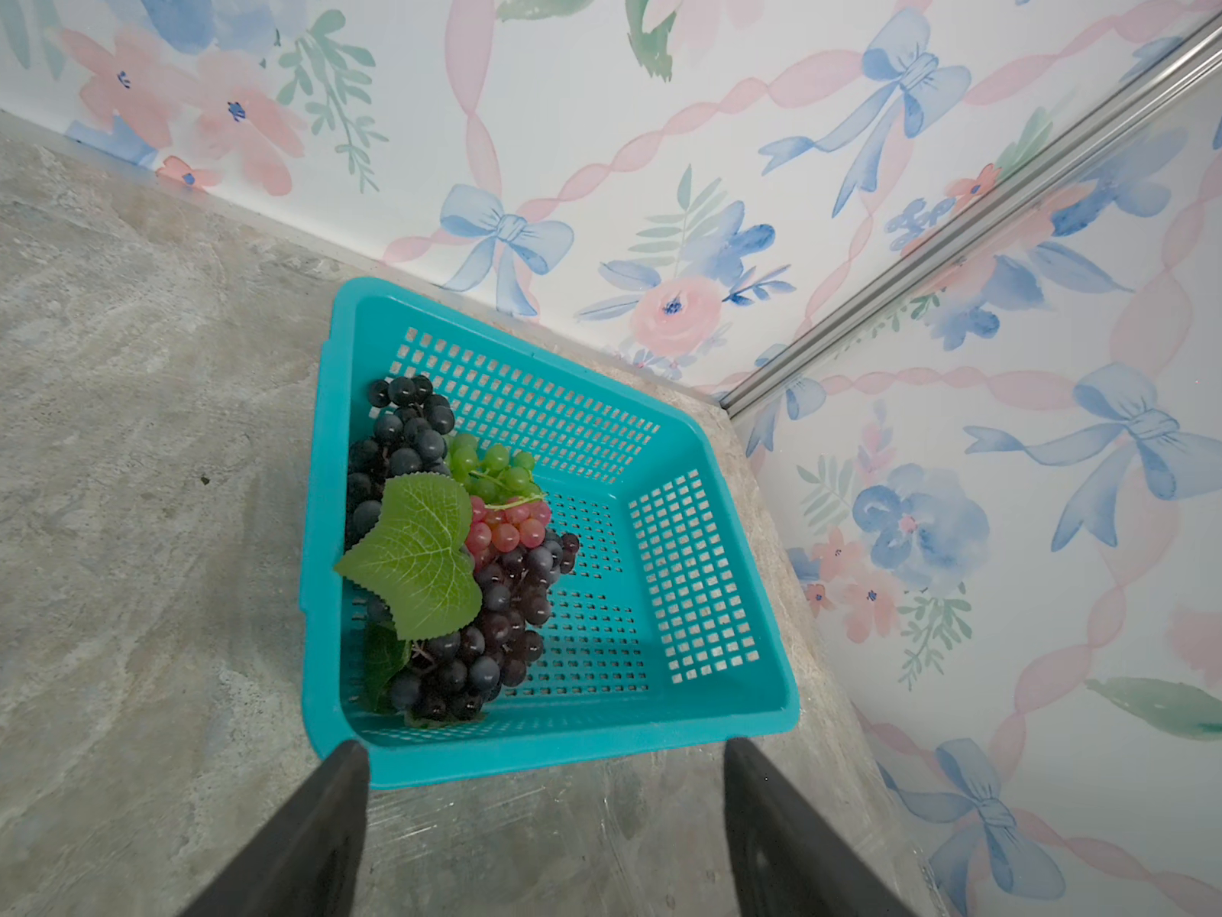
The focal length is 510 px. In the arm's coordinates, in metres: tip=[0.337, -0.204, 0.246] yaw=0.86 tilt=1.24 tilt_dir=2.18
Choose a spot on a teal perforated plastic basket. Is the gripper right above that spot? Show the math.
Teal perforated plastic basket: at (321, 490)
Going straight down, the gripper lands at: (259, 859)
Offset right in the picture ~ -0.037 m (measured parallel to the ground, though from here the point appears right of the landing spot)
Offset up in the picture ~ 0.118 m
Picture right, in the arm's axes = (cos(yaw), sin(yaw)) = (cos(0.86), sin(0.86)) = (0.652, 0.758)
Picture up, in the arm's axes = (-sin(yaw), cos(yaw)) = (-0.758, 0.652)
Move = offset right * picture right + offset up * picture up = -0.037 * (0.652, 0.758) + 0.118 * (-0.758, 0.652) = (-0.114, 0.049) m
Target = tip + move = (0.337, -0.204) + (-0.114, 0.049) = (0.223, -0.155) m
Distance to move = sqrt((-0.114)**2 + 0.049**2) = 0.124 m
Lined up (within 0.02 m)? 0.124 >= 0.02, so no
